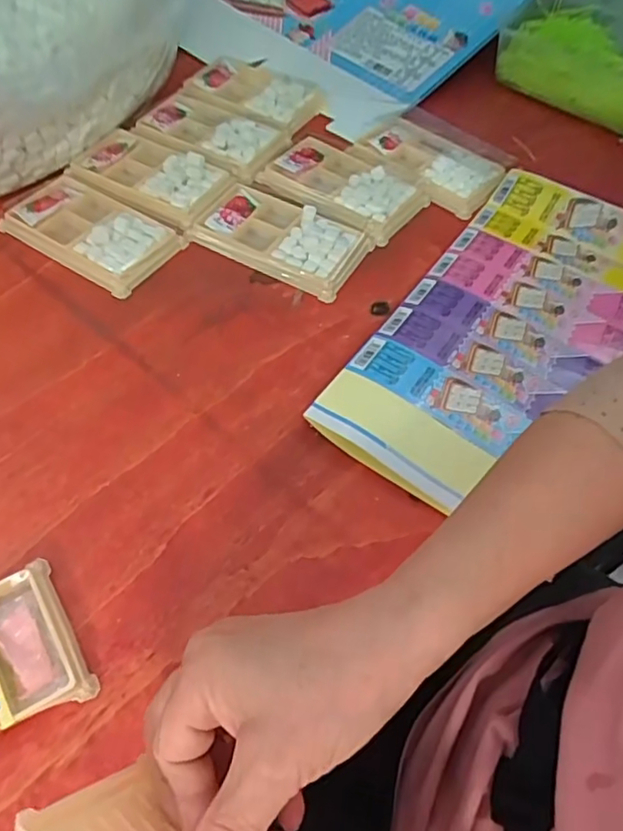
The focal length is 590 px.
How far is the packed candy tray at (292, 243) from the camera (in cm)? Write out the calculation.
Opposite edges: (213, 206), (353, 271)
Actual size: about 12.6 cm
Size in pixels = sqrt((353 - 213)^2 + (271 - 206)^2) = 154 px
Depth = focal length * actual size / size in pixels = 590 * 12.6 / 154 = 48.3 cm
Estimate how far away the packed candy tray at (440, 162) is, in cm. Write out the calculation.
Opposite edges: (373, 130), (489, 195)
Actual size: about 12.2 cm
Size in pixels = sqrt((489 - 373)^2 + (195 - 130)^2) = 133 px
Depth = focal length * actual size / size in pixels = 590 * 12.2 / 133 = 54.1 cm
